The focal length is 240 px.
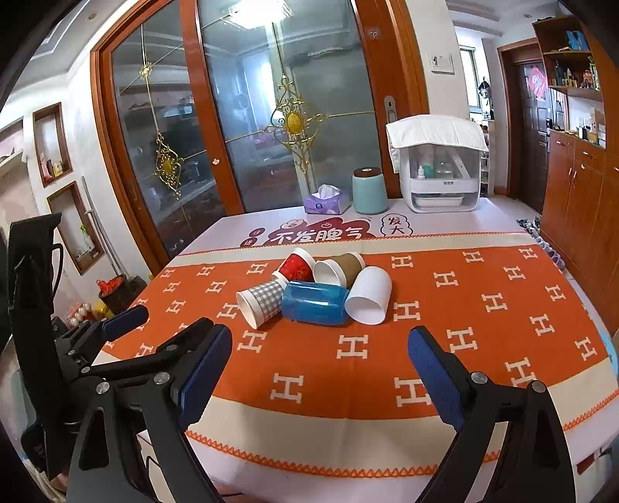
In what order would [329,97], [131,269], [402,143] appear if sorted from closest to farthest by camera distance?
[402,143]
[329,97]
[131,269]

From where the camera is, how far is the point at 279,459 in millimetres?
268

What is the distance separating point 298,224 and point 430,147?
24.06 inches

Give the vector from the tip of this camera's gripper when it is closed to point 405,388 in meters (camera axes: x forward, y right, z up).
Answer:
(0.209, 0.145, -0.171)

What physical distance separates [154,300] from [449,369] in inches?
34.66

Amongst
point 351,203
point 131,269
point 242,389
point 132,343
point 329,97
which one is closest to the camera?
point 242,389

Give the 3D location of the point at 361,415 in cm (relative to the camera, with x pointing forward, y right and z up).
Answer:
(31.6, 6.9, -23.9)

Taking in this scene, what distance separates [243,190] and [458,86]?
118.2cm

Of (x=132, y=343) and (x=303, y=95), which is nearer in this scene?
(x=132, y=343)

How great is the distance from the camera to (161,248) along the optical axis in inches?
62.70

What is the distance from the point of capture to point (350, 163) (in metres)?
1.055

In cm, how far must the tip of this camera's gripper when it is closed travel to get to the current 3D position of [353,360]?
32.1

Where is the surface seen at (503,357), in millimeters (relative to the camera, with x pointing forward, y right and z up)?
(320, 350, -176)

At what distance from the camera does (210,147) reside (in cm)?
108.2

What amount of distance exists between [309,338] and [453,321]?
30.4 cm

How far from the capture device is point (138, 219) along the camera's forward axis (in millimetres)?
1494

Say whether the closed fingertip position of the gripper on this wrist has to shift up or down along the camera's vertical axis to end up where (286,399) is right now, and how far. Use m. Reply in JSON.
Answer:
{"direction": "down", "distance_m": 0.199}

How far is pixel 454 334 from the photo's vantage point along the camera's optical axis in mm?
399

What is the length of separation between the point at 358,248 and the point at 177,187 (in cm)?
133.4

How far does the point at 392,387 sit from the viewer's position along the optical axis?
1.136 ft

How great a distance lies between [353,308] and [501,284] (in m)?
0.393

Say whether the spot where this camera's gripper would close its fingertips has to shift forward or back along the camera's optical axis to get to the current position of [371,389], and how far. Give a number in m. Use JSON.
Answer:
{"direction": "forward", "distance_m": 0.223}

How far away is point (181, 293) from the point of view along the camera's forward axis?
695 millimetres

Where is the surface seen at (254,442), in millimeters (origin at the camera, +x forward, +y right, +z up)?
(297, -104, -290)

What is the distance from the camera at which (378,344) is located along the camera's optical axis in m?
0.428

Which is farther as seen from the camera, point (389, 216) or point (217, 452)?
point (389, 216)
